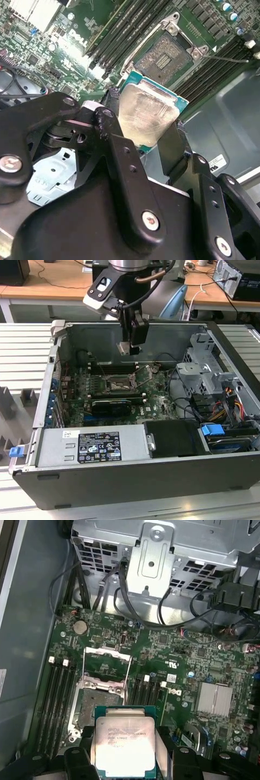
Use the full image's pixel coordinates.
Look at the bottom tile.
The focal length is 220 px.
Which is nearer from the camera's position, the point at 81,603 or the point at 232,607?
the point at 232,607

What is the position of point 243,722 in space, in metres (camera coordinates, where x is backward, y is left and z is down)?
(-0.317, -0.162, 0.104)

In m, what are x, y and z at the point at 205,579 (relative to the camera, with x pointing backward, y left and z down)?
(-0.294, -0.100, -0.094)

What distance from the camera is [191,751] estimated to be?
11.1 centimetres

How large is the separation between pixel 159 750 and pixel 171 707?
180 millimetres

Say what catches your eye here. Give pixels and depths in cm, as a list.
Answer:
- cpu (123, 736): 15.4 cm
- board (185, 655): 32.0 cm

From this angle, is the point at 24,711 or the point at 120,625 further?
the point at 120,625

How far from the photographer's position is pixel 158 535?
24.6 centimetres

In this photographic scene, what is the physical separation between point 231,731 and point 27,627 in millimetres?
307

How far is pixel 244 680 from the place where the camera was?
0.322 metres

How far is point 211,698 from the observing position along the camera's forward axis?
0.307m

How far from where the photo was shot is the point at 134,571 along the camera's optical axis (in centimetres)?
24.1

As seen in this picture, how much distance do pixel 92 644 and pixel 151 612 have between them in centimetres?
10.2

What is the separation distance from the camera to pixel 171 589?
33.9 centimetres

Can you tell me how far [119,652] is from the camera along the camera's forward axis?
0.315 meters

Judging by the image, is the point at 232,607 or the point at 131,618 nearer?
the point at 232,607

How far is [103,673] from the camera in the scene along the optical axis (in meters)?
0.311

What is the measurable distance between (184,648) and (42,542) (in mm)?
228
